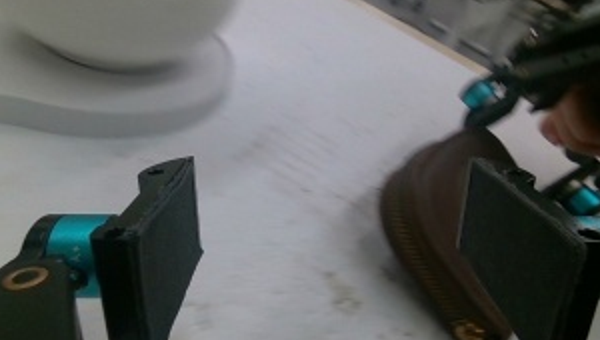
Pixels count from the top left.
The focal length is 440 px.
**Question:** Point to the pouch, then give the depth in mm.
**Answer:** 437,215, 192 millimetres

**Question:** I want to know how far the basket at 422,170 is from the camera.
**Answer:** This photo doesn't show any basket.

